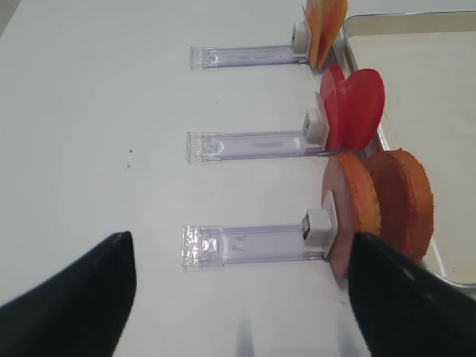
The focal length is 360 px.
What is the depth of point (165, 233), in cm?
33.8
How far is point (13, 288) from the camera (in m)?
0.31
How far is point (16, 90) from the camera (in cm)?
45.5
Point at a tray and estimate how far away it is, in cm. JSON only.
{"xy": [422, 53], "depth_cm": 46.8}
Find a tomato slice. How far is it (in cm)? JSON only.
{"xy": [332, 92], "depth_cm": 34.3}
